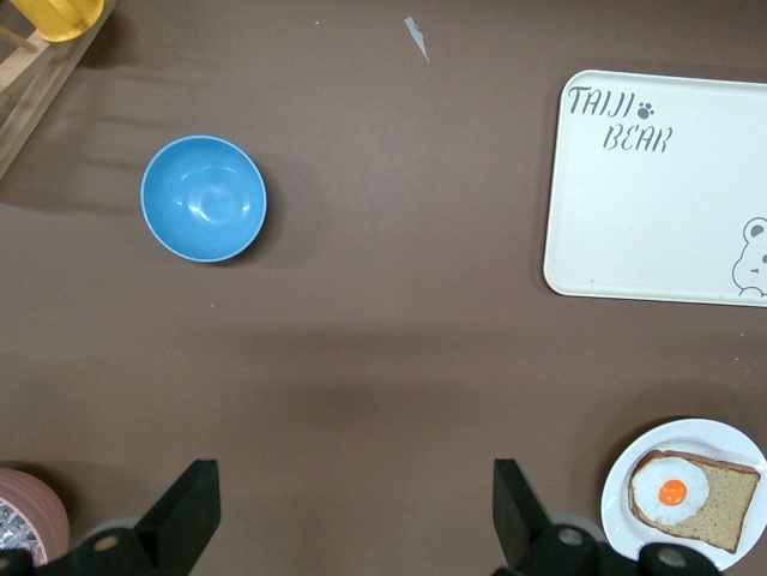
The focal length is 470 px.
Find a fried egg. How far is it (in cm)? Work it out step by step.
Position in the image: (669, 486)
Edge pixels: (644, 514), (694, 464)
Size in pixels = sqrt((694 - 644)^2 + (514 - 464)^2) = 71 px
Actual size: about 8.9 cm
Depth = focal length * actual size / size in pixels = 470 * 8.9 / 71 = 58.9 cm
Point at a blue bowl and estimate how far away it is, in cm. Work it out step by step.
Position in the image: (204, 191)
Edge pixels: (204, 136), (204, 262)
Size in pixels = 262 - 136 = 126 px
Actual size: about 13.6 cm
Depth = focal length * actual size / size in pixels = 470 * 13.6 / 126 = 50.7 cm
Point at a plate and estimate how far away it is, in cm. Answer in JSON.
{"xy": [712, 438], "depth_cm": 57.8}
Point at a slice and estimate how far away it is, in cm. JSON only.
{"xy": [717, 522], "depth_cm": 55.5}
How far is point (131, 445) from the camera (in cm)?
58.1
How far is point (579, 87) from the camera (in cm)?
54.4
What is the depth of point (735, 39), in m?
0.544
